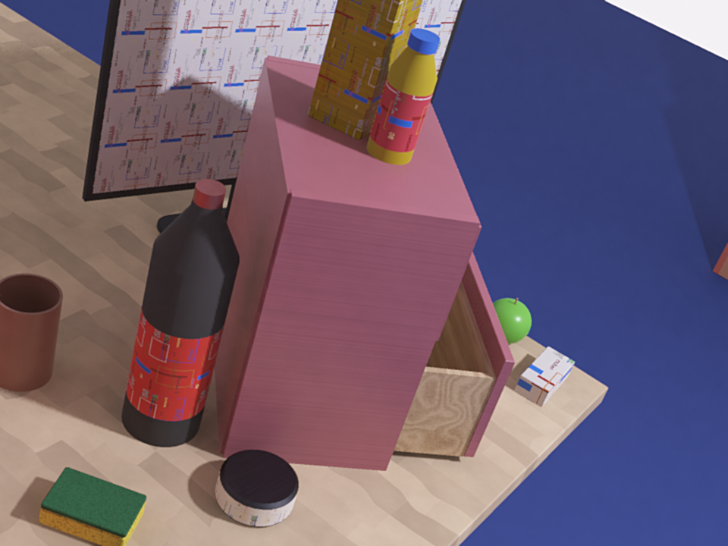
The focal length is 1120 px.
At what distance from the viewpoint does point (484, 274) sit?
126.44 inches

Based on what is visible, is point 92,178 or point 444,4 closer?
point 92,178

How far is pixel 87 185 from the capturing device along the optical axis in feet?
4.436

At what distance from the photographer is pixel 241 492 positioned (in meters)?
1.152

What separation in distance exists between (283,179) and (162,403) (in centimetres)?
28.6

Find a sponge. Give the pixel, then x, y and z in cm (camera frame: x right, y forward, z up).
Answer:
(92,508), at (-26.5, 109.4, -23.0)

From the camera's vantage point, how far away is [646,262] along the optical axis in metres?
3.523

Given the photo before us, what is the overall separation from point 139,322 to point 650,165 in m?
3.258

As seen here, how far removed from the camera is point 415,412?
1264mm

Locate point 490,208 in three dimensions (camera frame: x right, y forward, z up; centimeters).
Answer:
(40.0, 354.3, 20.5)

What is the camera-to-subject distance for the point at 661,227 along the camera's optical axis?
3745 mm

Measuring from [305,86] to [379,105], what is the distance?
14.3cm

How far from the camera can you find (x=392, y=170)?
113.6 centimetres

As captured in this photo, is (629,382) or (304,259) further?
(629,382)

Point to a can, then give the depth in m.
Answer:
(256, 487), 1.162 m

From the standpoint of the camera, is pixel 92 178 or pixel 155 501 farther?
pixel 92 178

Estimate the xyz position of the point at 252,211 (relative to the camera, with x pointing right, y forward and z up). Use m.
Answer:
(-0.121, 1.224, 0.068)

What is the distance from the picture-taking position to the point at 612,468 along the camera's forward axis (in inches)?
104.73

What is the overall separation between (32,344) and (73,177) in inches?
18.27
